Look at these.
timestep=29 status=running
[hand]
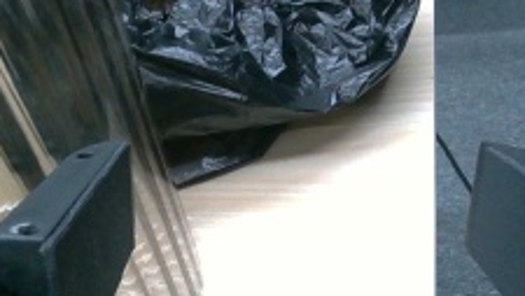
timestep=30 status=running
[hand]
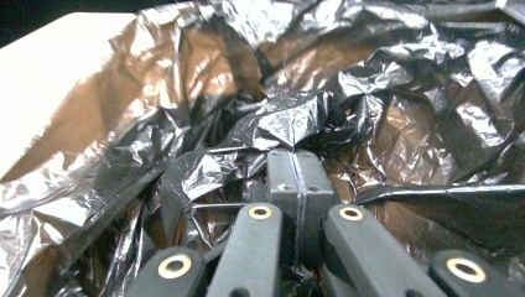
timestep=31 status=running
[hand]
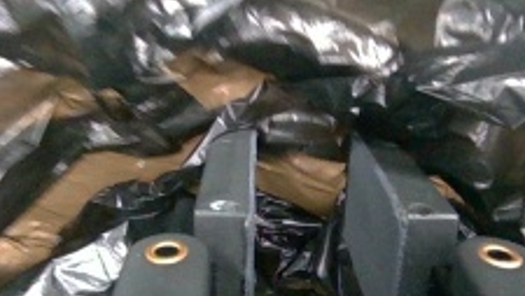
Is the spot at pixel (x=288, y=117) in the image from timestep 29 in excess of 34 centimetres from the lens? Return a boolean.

False

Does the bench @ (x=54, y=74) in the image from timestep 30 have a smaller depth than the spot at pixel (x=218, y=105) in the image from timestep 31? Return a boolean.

False

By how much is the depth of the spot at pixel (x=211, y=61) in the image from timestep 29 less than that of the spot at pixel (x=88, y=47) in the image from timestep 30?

27.0 centimetres

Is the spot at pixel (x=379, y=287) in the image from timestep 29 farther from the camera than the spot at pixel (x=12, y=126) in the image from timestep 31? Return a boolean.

True

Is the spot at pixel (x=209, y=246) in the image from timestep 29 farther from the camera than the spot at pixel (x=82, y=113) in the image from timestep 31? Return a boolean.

True

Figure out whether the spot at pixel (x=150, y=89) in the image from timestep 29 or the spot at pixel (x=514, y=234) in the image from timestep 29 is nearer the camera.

The spot at pixel (x=514, y=234) in the image from timestep 29

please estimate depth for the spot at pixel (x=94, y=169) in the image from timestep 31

9.7 centimetres

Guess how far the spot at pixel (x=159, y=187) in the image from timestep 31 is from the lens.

9.7 centimetres

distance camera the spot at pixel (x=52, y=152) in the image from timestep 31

9.3 centimetres

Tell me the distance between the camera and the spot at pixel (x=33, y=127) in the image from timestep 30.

34.3 centimetres

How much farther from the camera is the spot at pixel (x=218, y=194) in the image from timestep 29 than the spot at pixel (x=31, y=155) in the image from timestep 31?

14.8 centimetres

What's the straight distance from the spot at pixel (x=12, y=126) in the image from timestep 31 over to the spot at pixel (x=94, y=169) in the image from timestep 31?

1.7 centimetres

